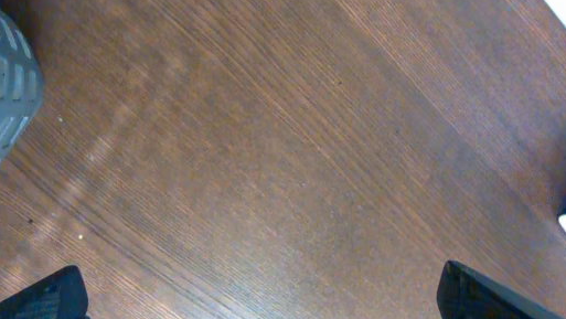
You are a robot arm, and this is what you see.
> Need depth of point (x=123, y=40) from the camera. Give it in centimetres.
~26.3 centimetres
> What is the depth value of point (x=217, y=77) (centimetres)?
~28.3 centimetres
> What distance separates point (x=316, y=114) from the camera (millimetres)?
~305 millimetres
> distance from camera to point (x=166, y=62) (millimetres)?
~272 millimetres
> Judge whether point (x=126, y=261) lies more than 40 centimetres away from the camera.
nope
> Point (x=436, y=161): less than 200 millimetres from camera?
nope
